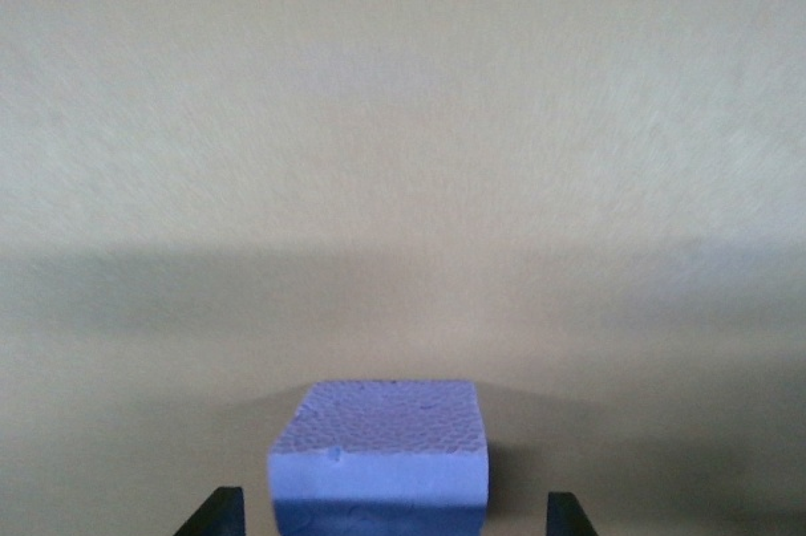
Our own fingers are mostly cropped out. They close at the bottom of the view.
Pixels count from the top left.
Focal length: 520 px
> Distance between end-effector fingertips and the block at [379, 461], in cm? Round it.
4
